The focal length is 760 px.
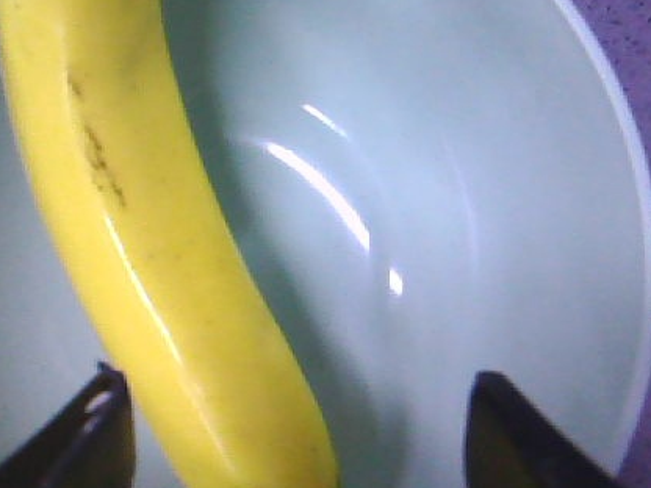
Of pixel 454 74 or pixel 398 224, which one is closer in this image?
pixel 454 74

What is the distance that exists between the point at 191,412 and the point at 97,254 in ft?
0.140

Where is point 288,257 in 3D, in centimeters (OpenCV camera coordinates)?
(-1.1, 0.4, 23.7)

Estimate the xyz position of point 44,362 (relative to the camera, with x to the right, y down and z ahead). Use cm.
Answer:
(-7.8, 3.3, 21.3)

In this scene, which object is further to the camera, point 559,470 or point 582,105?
point 582,105

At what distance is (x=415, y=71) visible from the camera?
214 millimetres

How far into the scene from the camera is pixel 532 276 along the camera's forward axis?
0.624ft

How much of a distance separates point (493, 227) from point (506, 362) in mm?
36

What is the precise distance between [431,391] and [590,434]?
2.29 inches

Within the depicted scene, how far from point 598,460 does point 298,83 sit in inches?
6.69

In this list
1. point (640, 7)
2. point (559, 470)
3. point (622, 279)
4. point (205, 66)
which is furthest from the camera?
point (640, 7)

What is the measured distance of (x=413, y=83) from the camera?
216 mm

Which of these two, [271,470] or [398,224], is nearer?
[271,470]

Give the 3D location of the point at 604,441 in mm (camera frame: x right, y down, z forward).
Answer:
(55, 39, 155)

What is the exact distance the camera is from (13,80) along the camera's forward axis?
0.172m

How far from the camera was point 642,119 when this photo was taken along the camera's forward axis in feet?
0.936

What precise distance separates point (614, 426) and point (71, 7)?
14.2 centimetres

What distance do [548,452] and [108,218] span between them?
0.395ft

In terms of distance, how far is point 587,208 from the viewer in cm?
17.6

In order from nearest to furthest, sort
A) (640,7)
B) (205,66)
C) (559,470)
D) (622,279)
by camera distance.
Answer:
1. (559,470)
2. (622,279)
3. (205,66)
4. (640,7)

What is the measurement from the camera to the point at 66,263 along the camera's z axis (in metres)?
0.183

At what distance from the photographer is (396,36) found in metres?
0.211

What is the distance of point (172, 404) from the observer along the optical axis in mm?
178
